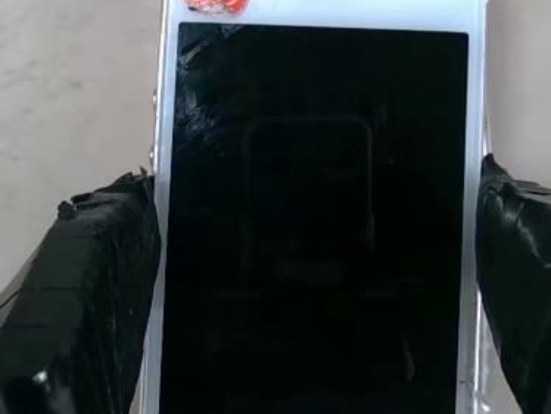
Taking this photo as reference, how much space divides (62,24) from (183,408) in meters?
0.071

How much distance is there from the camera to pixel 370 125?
0.313 feet

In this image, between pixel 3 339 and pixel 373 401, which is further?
pixel 373 401

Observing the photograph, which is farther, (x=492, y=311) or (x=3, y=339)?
(x=492, y=311)

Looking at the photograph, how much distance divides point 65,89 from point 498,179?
77 millimetres

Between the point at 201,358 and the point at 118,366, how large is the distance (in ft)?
0.074

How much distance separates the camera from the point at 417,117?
9.6 centimetres

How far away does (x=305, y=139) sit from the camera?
96mm

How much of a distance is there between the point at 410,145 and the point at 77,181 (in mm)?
59

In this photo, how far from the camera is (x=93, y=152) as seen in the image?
104 millimetres

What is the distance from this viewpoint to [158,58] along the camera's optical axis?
0.098m

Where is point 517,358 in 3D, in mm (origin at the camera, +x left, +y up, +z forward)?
(-33, -20, 83)

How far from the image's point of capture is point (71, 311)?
0.062 metres

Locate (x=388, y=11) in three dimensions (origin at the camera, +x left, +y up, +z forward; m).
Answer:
(-0.019, 0.033, 0.095)

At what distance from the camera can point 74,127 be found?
104mm

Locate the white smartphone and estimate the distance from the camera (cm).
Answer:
[318,240], 9.6 cm

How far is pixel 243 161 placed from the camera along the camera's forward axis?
0.096 meters
